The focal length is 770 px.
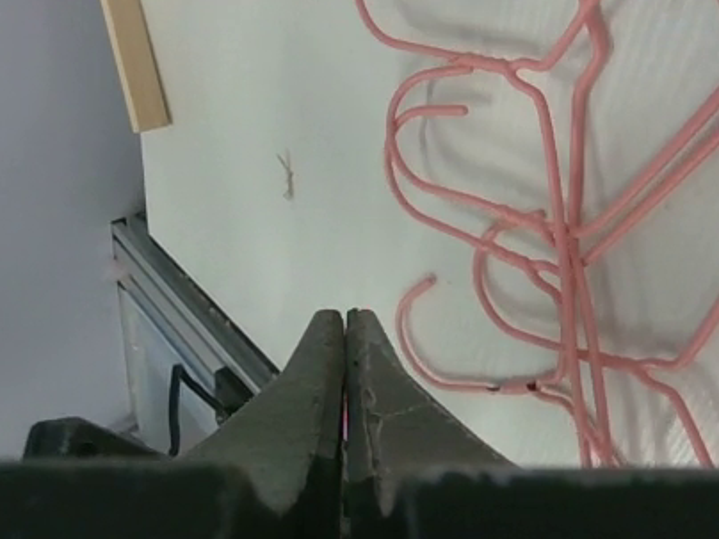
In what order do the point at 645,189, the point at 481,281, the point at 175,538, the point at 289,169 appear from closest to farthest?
the point at 175,538
the point at 645,189
the point at 481,281
the point at 289,169

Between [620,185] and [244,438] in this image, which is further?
[620,185]

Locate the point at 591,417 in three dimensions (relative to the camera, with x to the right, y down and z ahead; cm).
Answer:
(9.9, 6.3, 33.2)

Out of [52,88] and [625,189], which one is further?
[52,88]

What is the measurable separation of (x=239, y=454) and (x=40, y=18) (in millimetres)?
620

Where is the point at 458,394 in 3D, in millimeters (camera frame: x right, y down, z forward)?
(51, 64, 402)

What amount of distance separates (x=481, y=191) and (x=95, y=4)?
1.433 ft

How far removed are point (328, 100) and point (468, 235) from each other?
0.112m

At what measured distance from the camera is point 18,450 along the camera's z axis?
2.756 feet

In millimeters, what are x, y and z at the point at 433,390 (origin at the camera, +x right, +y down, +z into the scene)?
(40, 65, 418)

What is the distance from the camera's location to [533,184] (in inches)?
12.36

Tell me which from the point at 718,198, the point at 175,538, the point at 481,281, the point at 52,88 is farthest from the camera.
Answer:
the point at 52,88

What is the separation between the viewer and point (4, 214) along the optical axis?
2.241 ft

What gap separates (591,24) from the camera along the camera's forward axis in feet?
0.877

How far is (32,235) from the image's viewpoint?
71.2cm

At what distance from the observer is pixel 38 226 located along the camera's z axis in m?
0.710

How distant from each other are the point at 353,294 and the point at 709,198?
0.231 metres

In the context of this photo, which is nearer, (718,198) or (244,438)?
(244,438)

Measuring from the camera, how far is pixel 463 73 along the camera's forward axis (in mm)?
321

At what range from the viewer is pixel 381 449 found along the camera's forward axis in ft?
0.268

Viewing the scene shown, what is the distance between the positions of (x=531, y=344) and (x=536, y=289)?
0.028 m

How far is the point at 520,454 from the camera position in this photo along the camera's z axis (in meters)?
0.379

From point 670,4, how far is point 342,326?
7.01 inches
